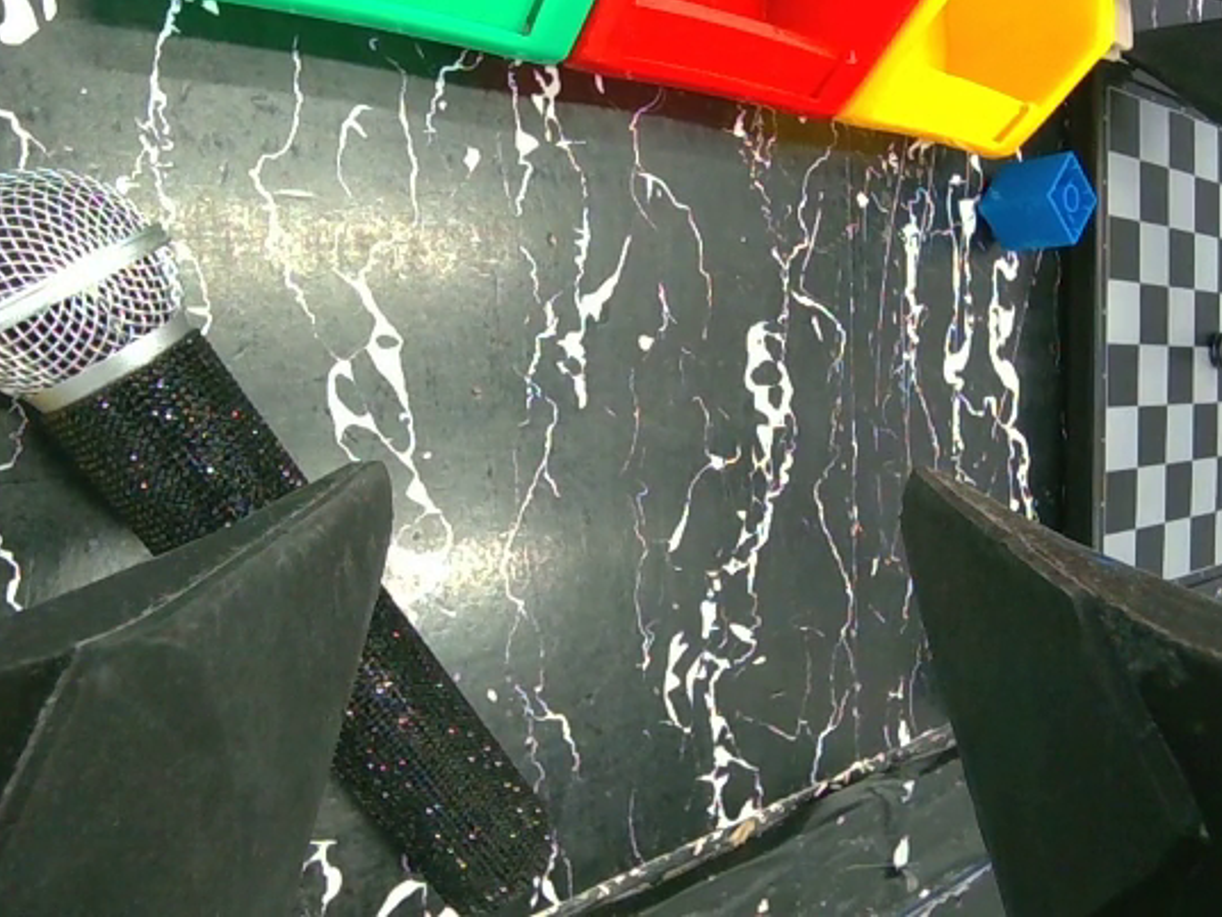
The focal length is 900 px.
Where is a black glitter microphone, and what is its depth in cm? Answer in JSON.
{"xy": [62, 290], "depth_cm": 18.0}
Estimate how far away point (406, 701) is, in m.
0.24
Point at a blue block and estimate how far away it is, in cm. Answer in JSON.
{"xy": [1040, 199], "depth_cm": 42.0}
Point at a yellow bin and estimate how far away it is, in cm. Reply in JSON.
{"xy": [1008, 26], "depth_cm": 40.6}
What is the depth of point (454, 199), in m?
0.28
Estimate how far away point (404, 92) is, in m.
0.28
